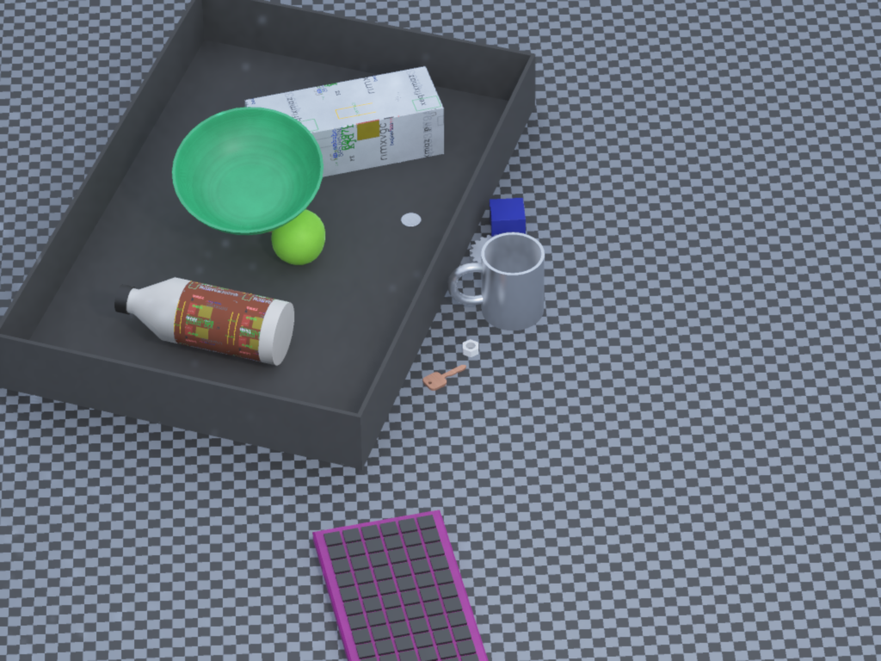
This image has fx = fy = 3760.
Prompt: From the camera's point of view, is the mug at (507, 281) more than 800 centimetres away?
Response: No.

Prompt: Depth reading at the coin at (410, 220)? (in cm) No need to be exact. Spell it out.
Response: Four hundred nine centimetres.

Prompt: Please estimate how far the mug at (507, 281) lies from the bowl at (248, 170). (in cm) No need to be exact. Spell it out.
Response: Thirty-three centimetres.

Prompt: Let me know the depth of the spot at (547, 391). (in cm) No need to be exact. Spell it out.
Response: Three hundred ninety centimetres.

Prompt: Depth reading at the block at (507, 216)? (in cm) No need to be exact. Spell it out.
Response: Four hundred six centimetres.

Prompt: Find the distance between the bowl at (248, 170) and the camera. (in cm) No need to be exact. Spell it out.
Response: Four hundred five centimetres.

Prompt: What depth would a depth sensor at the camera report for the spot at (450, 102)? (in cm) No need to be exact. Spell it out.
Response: Four hundred twenty-three centimetres.

